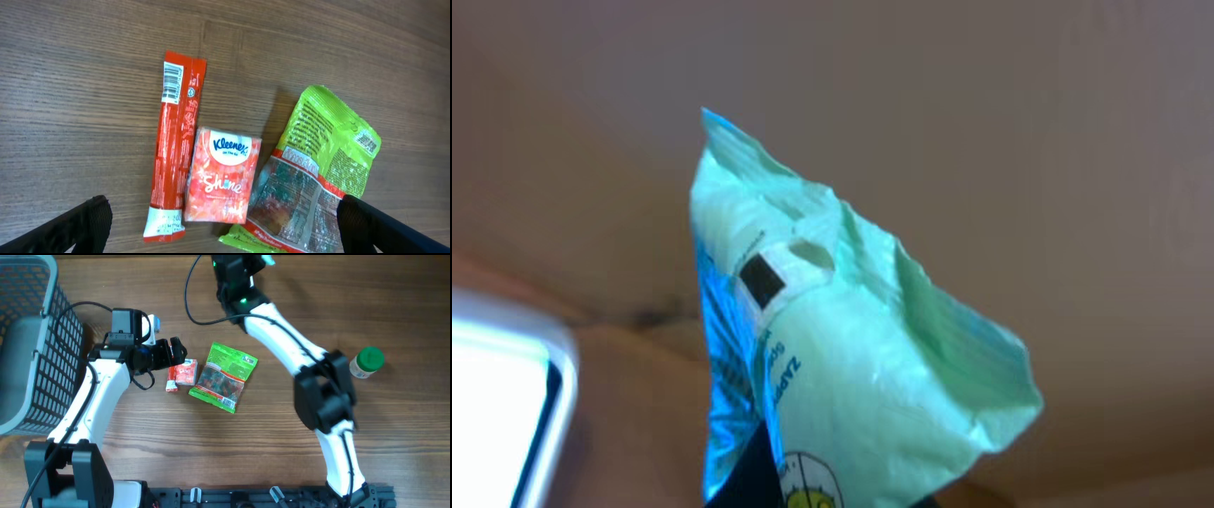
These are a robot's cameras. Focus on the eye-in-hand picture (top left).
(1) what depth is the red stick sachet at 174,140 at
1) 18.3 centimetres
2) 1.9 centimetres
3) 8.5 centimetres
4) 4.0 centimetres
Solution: 1
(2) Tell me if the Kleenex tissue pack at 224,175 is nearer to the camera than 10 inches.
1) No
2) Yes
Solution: 2
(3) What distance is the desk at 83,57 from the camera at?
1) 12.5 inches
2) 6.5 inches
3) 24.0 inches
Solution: 2
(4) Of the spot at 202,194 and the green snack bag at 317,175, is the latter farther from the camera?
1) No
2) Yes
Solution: 2
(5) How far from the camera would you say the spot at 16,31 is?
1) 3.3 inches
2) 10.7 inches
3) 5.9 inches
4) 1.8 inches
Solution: 3
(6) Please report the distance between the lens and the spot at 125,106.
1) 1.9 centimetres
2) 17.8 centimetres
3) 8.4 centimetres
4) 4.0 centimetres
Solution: 2
